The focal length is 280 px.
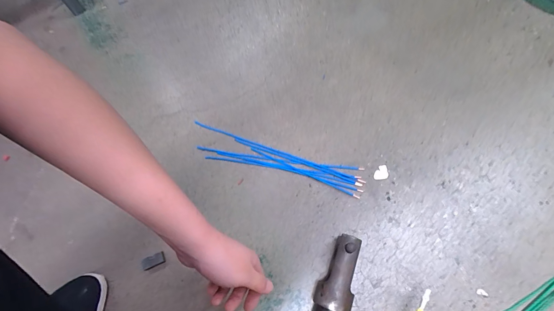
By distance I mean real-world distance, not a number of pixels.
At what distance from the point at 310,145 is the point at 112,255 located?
0.474 metres

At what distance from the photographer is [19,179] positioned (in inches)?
26.31

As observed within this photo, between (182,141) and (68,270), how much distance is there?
341 mm

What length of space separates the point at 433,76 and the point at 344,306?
57.7cm

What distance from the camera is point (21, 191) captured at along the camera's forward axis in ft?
2.140

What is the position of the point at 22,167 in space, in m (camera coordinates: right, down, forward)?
(-0.616, 0.029, 0.681)

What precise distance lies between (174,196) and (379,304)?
1.377 ft

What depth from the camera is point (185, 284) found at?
54.1 centimetres

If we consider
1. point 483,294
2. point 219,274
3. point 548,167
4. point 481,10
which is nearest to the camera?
point 219,274

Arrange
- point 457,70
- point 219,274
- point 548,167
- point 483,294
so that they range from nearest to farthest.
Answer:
point 219,274 → point 483,294 → point 548,167 → point 457,70

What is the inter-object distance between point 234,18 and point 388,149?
22.47 inches

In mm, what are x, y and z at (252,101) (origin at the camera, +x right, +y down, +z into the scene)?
(-61, -135, 706)

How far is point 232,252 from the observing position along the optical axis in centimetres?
34.4

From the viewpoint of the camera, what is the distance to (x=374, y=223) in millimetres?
563

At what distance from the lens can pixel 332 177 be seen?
61.1 centimetres

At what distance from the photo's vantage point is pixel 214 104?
71.7 cm

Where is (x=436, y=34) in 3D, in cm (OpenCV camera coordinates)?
(43.0, -32.8, 75.9)

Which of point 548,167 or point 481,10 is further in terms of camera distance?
point 481,10

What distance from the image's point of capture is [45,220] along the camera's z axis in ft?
2.035

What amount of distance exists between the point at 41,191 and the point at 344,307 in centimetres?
70.5

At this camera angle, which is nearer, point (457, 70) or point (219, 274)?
point (219, 274)

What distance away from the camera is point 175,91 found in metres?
0.737

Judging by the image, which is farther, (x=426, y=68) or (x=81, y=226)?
(x=426, y=68)
